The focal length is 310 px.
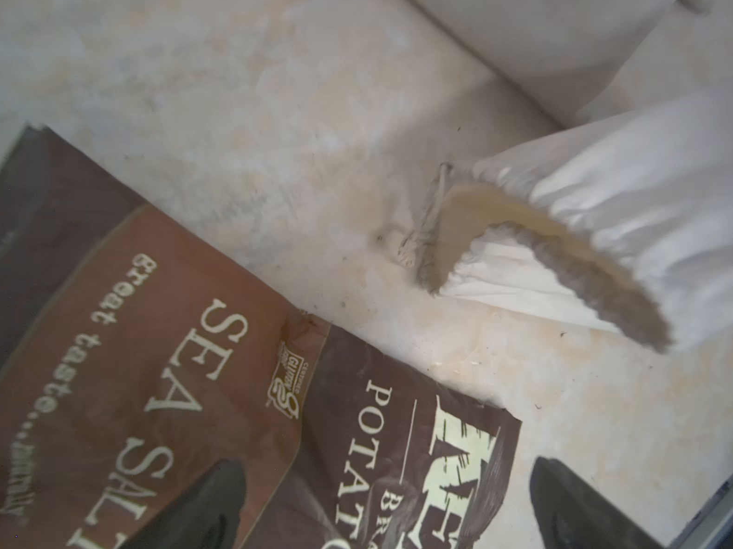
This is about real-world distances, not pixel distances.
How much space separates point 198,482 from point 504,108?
10.01 inches

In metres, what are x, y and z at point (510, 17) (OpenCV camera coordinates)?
(0.080, -0.133, 0.177)

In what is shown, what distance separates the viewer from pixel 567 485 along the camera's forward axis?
7.3 cm

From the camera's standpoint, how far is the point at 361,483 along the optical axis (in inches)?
5.02

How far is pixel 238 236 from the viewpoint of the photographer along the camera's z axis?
6.66 inches

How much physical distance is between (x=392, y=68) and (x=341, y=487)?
0.221 meters

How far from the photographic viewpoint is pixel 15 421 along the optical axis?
0.104 m

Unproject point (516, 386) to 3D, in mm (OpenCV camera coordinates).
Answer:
(98, 68, 195)

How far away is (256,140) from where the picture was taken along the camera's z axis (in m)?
0.178

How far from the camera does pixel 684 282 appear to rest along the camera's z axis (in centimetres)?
7.4

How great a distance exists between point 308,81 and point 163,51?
0.245 ft

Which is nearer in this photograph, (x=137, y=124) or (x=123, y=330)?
(x=123, y=330)

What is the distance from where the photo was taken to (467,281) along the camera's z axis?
0.168m

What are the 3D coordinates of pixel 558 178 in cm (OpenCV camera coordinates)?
(5.9, -2.7, 9.4)

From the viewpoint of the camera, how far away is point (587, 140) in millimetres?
102

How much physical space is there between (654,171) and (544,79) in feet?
0.430

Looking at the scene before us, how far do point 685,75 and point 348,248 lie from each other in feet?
1.120

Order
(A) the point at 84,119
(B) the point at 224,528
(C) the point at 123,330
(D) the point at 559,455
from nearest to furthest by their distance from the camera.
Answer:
(B) the point at 224,528
(C) the point at 123,330
(A) the point at 84,119
(D) the point at 559,455

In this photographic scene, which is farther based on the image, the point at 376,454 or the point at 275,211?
the point at 275,211

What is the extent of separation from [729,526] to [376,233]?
0.343m

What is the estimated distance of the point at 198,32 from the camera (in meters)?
0.179

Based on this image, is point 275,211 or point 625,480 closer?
point 275,211

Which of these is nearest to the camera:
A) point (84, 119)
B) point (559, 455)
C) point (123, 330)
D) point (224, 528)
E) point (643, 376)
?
point (224, 528)
